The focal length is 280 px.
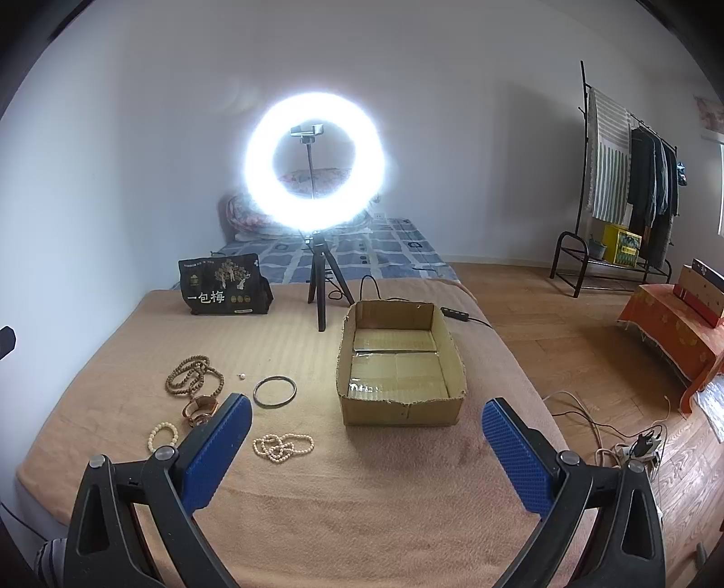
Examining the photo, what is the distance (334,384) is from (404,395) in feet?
0.376

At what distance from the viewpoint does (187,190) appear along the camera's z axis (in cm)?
88.1

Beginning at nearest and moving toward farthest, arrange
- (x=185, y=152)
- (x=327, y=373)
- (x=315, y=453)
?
1. (x=315, y=453)
2. (x=327, y=373)
3. (x=185, y=152)

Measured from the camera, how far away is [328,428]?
361 millimetres

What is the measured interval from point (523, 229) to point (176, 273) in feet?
7.117

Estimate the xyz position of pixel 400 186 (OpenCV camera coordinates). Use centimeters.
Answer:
(23.0, -82.4, 165.3)

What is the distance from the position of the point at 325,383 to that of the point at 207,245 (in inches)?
40.58

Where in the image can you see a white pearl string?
(283, 447)

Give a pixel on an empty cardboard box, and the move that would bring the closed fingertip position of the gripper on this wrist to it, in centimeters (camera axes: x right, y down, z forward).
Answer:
(401,367), offset (6.1, 5.3, 33.6)

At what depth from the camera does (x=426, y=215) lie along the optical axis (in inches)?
69.17

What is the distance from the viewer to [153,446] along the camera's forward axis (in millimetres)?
294

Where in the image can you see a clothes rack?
(629, 190)

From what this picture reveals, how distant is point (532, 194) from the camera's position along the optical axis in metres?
1.640

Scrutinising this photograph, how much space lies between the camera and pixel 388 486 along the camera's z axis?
283mm

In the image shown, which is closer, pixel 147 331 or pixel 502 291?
pixel 147 331

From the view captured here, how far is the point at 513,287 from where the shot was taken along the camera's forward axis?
1.560 m

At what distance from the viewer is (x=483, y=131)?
144.1 cm

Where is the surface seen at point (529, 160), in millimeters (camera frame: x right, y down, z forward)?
(1179, -1103, 1512)

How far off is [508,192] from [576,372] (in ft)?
4.458

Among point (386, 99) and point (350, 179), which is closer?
point (350, 179)
